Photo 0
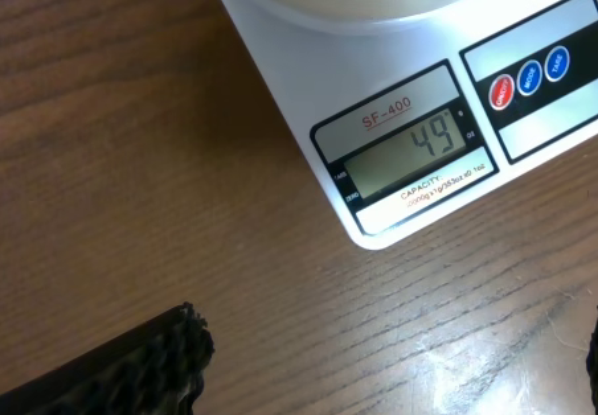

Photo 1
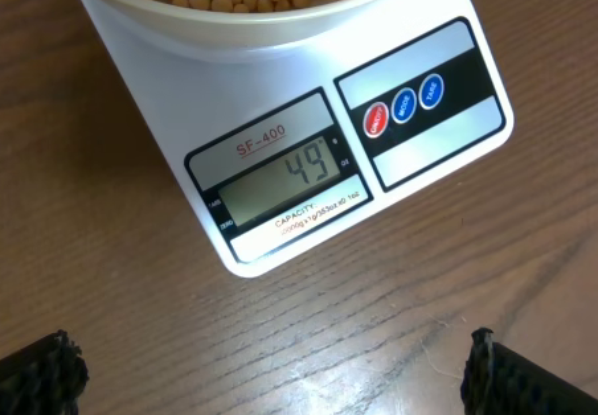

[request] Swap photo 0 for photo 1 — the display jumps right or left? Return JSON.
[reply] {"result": "left"}
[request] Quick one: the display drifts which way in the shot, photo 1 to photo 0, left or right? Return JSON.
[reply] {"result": "right"}
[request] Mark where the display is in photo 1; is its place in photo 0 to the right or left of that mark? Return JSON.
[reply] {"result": "right"}
